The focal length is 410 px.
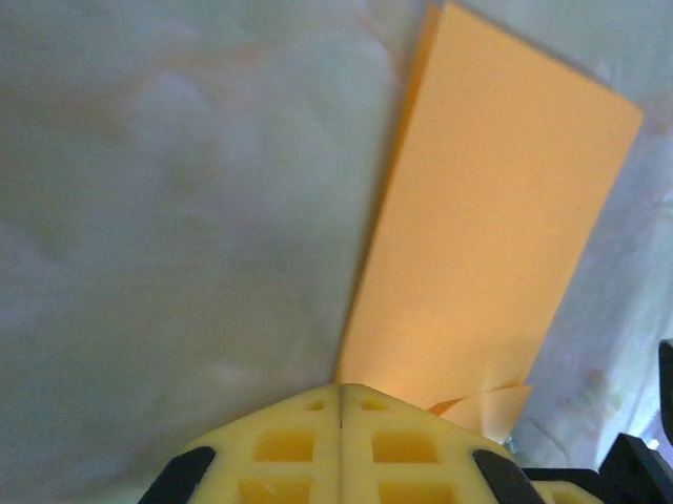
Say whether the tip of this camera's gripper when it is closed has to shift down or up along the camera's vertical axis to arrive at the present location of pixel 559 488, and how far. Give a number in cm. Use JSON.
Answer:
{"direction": "down", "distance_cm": 6.0}

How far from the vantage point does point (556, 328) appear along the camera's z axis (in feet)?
0.561

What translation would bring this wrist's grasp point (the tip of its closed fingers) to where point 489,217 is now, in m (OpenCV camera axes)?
(0.040, -0.039, 0.016)

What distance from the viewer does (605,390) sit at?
269 mm

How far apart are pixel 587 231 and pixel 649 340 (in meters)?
0.217

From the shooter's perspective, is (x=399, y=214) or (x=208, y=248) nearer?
(x=208, y=248)

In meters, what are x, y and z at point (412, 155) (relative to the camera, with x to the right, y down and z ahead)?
(0.016, -0.020, 0.084)

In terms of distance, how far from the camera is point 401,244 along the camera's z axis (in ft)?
0.301

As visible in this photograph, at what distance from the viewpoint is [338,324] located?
0.288ft

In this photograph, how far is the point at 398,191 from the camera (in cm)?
8.5

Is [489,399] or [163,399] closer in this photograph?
[163,399]

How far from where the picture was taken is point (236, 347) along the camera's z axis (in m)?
0.073

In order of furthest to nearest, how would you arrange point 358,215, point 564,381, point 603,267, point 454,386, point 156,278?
point 564,381, point 603,267, point 454,386, point 358,215, point 156,278

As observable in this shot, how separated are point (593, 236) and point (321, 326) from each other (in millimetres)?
132

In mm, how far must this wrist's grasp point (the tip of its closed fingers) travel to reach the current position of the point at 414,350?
25

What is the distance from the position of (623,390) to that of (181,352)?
0.351m

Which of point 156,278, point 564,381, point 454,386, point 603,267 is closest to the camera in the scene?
point 156,278

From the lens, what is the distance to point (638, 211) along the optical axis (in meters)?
0.187

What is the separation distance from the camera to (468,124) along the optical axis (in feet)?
0.303

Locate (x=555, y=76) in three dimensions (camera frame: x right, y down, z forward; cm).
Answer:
(5.7, -4.6, 10.7)

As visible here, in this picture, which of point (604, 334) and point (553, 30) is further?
point (604, 334)

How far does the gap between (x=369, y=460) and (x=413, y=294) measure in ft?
0.155

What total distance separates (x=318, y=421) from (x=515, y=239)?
0.084 metres

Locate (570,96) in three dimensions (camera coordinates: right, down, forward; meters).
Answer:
(0.066, -0.044, 0.115)

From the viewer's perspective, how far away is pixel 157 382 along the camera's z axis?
0.216ft

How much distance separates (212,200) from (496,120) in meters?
0.072

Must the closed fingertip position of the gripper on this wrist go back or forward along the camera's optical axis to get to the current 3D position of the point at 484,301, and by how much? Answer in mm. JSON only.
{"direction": "forward", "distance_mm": 29}
